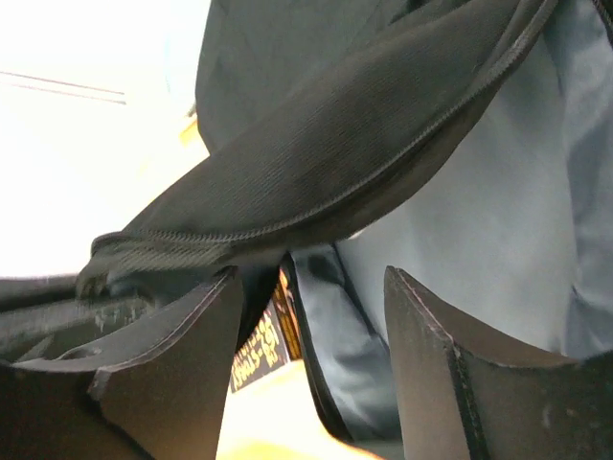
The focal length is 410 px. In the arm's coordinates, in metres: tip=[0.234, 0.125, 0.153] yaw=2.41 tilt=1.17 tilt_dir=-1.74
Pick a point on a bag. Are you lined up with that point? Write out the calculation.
Bag: pixel (554, 225)
Where the gripper would land if lowered straight down: (486, 260)
Offset right in the image ~ 0.036 m
Offset up in the image ~ 0.019 m
Image right, in the arm's axes = (cos(yaw), sin(yaw)) = (cos(2.41), sin(2.41)) = (-0.744, 0.668)
Image up, in the arm's axes = (-sin(yaw), cos(yaw)) = (-0.668, -0.744)
Move = offset right * image right + offset up * image up = 0.036 * (-0.744, 0.668) + 0.019 * (-0.668, -0.744) = (-0.039, 0.010) m
Target = tip + move = (0.234, 0.125) + (-0.039, 0.010) = (0.195, 0.135) m
Length of the move = sqrt((-0.039)**2 + 0.010**2) = 0.040 m
Lined up (within 0.02 m)? 0.040 >= 0.02, so no
